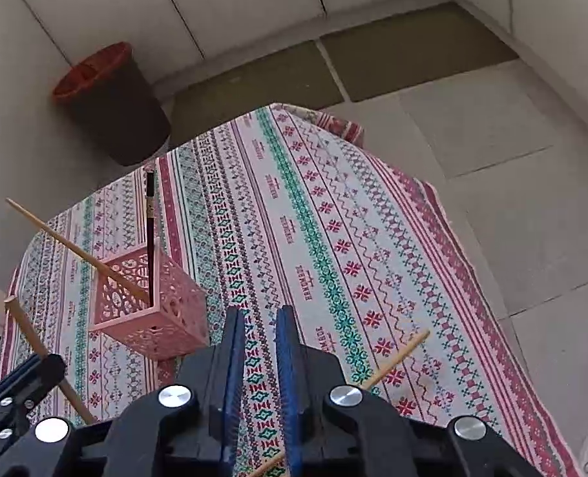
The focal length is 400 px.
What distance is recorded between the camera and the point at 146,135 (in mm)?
1044

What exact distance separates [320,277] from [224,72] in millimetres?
1023

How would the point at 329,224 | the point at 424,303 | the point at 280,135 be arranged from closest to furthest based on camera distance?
the point at 424,303 < the point at 329,224 < the point at 280,135

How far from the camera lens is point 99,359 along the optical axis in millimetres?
411

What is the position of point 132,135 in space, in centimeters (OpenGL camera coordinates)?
(-44.5, 28.4, -101.6)

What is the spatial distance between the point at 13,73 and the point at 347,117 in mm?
867

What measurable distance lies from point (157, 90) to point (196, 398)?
1301mm

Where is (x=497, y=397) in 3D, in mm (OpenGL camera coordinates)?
(165, -128, -273)

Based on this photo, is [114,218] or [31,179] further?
[31,179]

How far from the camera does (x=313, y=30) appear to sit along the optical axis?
1121 millimetres

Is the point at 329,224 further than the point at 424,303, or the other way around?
the point at 329,224

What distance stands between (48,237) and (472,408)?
64.9cm

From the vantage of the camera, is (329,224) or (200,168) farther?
(200,168)

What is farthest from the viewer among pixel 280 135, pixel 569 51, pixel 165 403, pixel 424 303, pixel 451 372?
pixel 569 51

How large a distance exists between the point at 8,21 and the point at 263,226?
38.73 inches

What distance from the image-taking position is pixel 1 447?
4.93 inches

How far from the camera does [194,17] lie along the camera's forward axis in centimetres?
101.8

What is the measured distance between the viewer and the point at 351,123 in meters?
0.593

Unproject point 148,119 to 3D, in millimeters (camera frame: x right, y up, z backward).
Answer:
(-402, 332, -1026)

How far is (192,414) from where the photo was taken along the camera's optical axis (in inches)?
2.98

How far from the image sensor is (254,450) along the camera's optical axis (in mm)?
310

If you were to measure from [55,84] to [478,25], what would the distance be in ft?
4.160

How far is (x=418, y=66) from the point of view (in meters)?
0.945
